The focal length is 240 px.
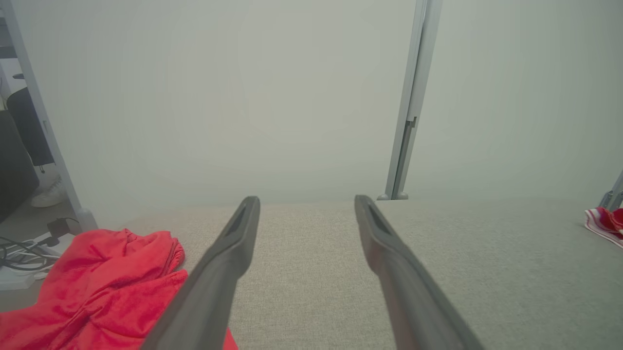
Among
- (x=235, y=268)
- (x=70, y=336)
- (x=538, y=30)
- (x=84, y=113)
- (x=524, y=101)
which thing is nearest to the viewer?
(x=235, y=268)

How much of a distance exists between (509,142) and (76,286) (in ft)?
3.71

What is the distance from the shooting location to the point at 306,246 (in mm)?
358

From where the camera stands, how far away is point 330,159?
755 millimetres

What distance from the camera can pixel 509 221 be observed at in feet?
1.44

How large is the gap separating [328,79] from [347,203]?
0.37m

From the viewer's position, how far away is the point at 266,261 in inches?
12.91

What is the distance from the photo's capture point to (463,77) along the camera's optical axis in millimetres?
699

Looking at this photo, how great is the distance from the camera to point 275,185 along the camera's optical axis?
0.77 m

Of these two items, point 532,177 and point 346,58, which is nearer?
point 346,58

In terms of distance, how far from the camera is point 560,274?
30.7 centimetres

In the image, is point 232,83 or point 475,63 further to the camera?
point 475,63

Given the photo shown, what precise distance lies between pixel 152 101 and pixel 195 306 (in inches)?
28.57

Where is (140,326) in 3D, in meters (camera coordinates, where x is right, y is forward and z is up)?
(-0.164, 0.221, -0.136)

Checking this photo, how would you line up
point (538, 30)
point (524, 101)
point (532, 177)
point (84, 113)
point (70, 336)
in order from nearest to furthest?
point (70, 336), point (84, 113), point (538, 30), point (524, 101), point (532, 177)

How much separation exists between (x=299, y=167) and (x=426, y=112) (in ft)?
1.42

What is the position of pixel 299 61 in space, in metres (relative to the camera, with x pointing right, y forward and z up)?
(-0.031, 0.629, 0.330)

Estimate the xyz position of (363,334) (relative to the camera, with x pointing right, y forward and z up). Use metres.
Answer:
(0.052, 0.237, -0.149)

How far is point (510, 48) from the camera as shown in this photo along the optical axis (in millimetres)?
670

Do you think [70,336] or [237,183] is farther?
[237,183]

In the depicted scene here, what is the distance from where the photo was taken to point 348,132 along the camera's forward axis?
728 millimetres

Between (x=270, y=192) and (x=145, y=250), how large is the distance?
501 mm

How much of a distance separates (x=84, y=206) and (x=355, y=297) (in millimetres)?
866
